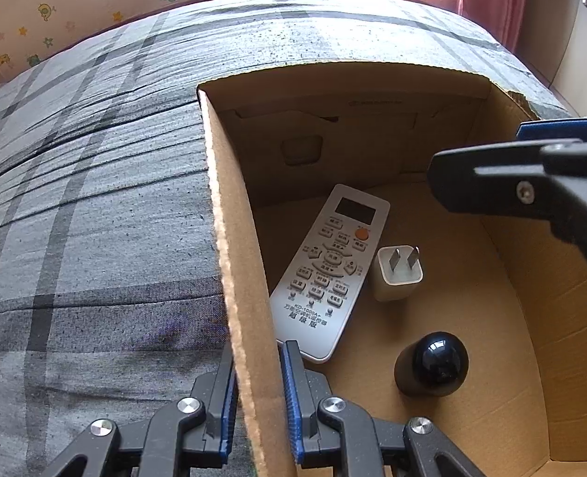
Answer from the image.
Question: Would the spot at (162, 397) be farther from the viewpoint than the spot at (421, 220)?
Answer: No

Question: Please determine whether the spot at (300, 225) is closer to the camera than the spot at (331, 253).
Answer: No

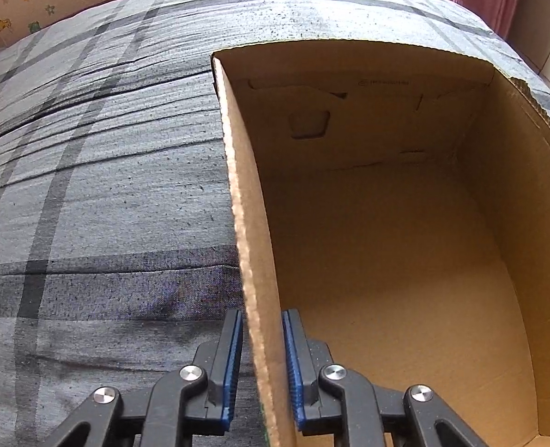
Question: Would the spot at (184, 327) be farther from the viewpoint than the spot at (134, 401)?
Answer: Yes

Question: Please determine whether the spot at (129, 87) is closer to the camera than the spot at (374, 271).
Answer: No

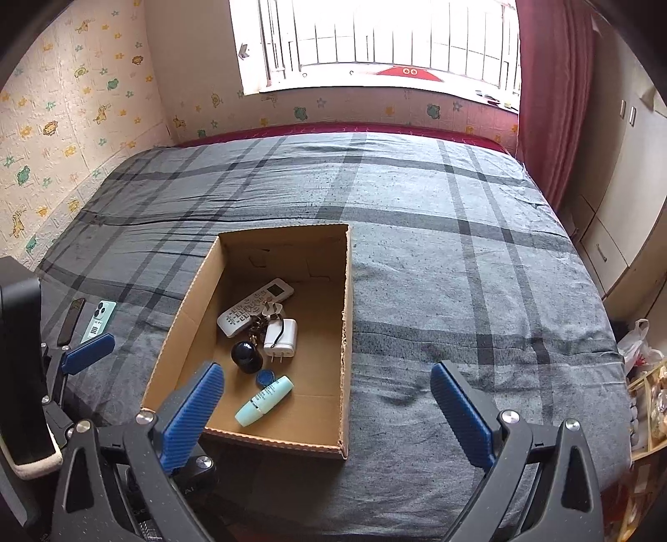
Question: Would the spot at (382, 125) be farther from the viewpoint than the spot at (442, 163)?
Answer: Yes

Question: Please determine whether the spot at (530, 332) is closer to the camera than the spot at (454, 191).
Answer: Yes

